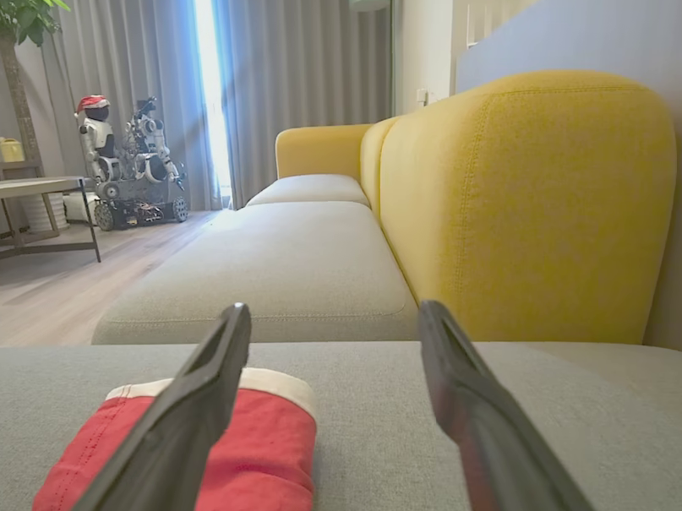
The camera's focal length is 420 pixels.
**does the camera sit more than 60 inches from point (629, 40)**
No.

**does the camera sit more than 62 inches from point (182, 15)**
Yes.

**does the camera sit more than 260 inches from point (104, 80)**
No.

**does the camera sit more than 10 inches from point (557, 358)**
Yes.

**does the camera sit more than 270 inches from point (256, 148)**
No.

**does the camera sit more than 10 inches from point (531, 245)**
Yes.

